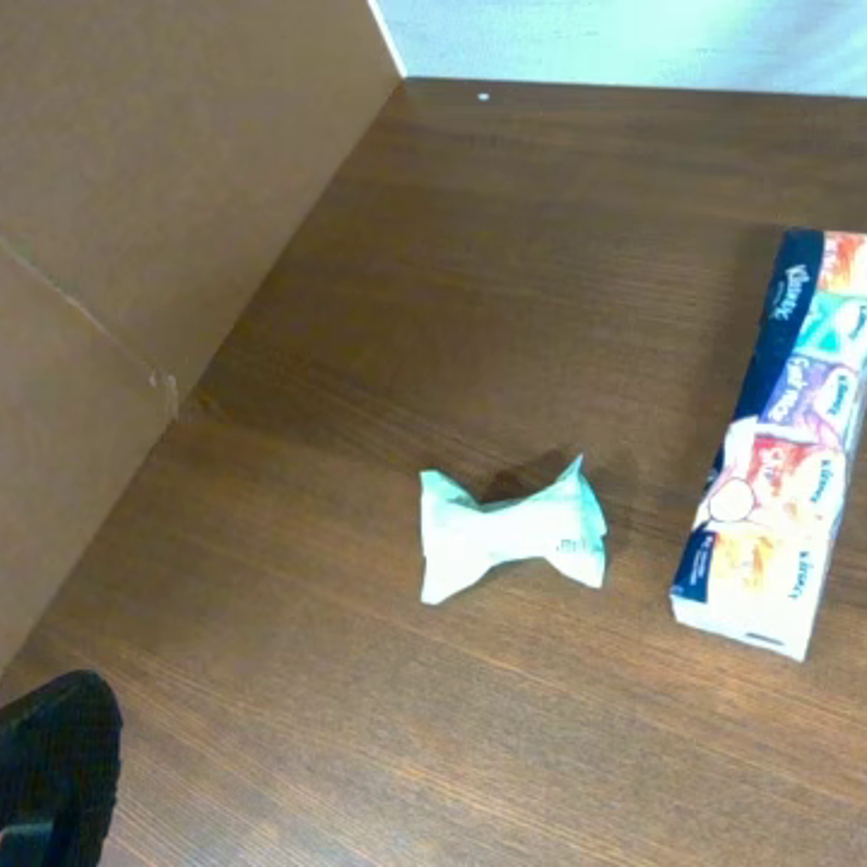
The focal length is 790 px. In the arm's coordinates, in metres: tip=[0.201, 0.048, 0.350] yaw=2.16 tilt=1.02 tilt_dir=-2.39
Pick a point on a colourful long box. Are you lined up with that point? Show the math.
Colourful long box: pixel (747, 586)
Going straight down, the gripper lands at: (718, 859)
Error right in the image: about 0.030 m
Error up in the image: about 0.123 m
Image right, in the arm's axes = (cos(yaw), sin(yaw)) = (cos(2.16), sin(2.16)) = (-0.556, 0.831)
Image up, in the arm's axes = (-sin(yaw), cos(yaw)) = (-0.831, -0.556)
Move = error right * image right + error up * image up = 0.030 * (-0.556, 0.831) + 0.123 * (-0.831, -0.556) = (-0.119, -0.043) m
Target = tip + move = (0.201, 0.048) + (-0.119, -0.043) = (0.082, 0.005) m
Distance to move = sqrt((-0.119)^2 + (-0.043)^2) = 0.127 m
Lined up (within 0.02 m)? 0.127 >= 0.02, so no
